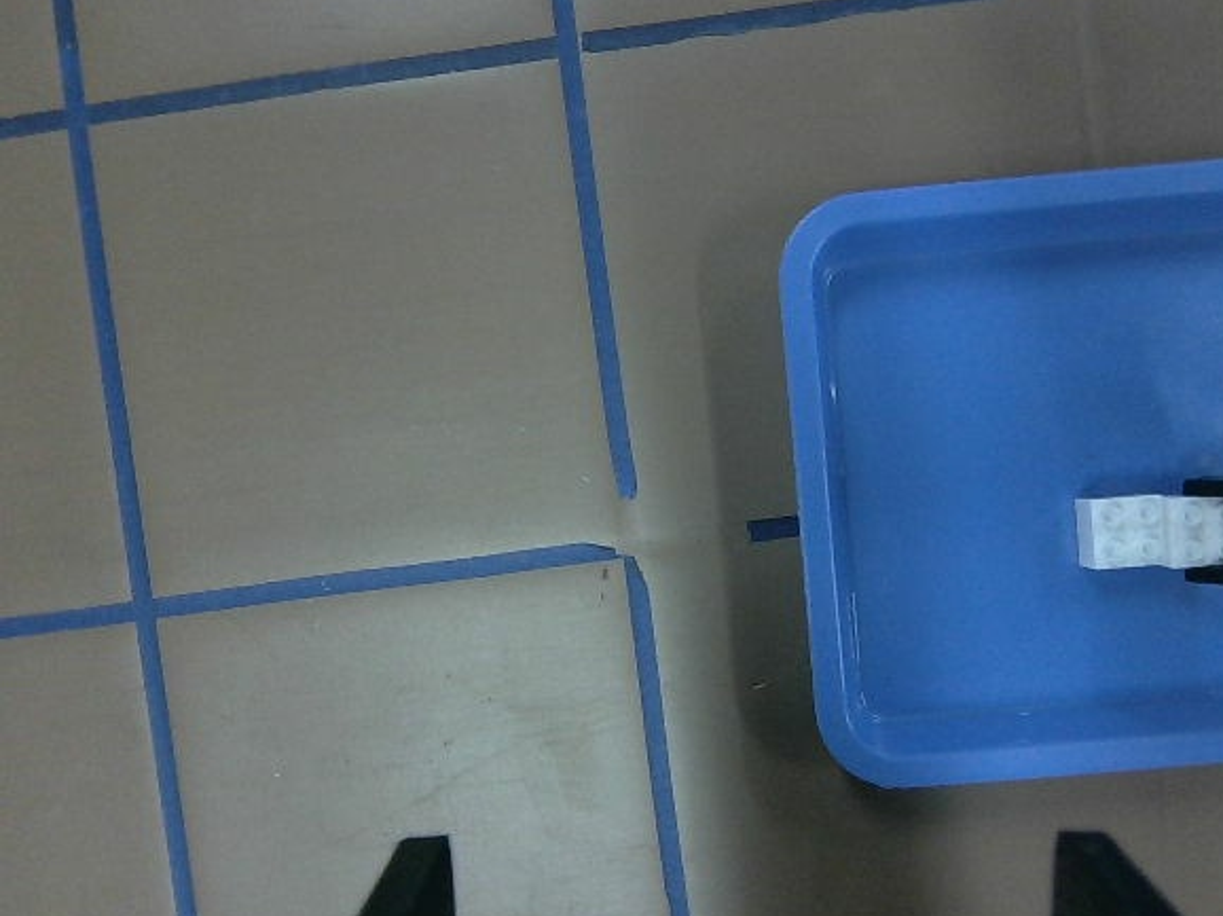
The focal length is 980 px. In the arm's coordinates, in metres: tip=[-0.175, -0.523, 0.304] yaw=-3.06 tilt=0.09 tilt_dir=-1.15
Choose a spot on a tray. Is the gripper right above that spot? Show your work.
Tray: at (1012, 350)
Spot straight below the gripper: (728, 597)
Offset right in the picture ≈ 0.135 m
Offset up in the picture ≈ 0.116 m
Picture right, in the arm's axes = (cos(yaw), sin(yaw)) = (cos(-3.06), sin(-3.06)) = (-0.997, -0.082)
Picture up, in the arm's axes = (-sin(yaw), cos(yaw)) = (0.082, -0.997)
Move = offset right × picture right + offset up × picture up = 0.135 × (-0.997, -0.082) + 0.116 × (0.082, -0.997) = (-0.125, -0.127) m
Target = tip + move = (-0.175, -0.523) + (-0.125, -0.127) = (-0.300, -0.650) m
Length of the move = √((-0.125)² + (-0.127)²) = 0.178 m
Lined up (within 0.02 m)? 0.178 ≥ 0.02, so no
